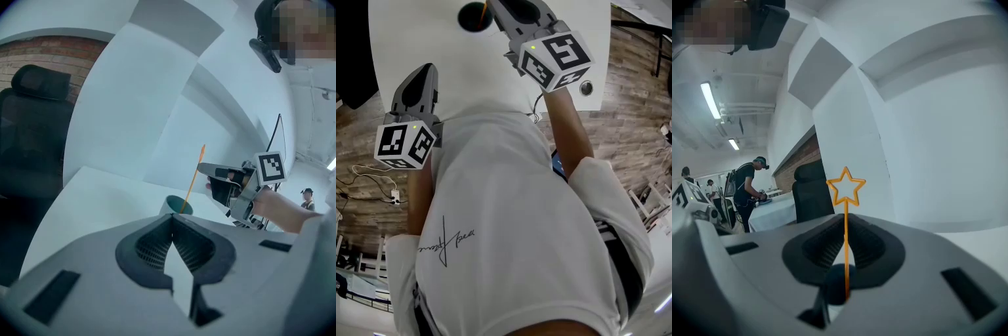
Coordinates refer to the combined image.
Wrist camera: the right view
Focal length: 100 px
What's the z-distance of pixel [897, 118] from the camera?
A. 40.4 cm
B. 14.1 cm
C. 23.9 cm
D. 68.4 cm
A

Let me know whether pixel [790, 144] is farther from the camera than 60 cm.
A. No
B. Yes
B

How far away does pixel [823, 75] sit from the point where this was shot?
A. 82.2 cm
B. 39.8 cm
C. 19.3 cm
B

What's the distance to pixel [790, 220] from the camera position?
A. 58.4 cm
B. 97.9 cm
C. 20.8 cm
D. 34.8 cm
B

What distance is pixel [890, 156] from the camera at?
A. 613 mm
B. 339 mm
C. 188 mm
B

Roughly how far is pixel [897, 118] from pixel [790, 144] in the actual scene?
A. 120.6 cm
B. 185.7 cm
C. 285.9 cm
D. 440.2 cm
A

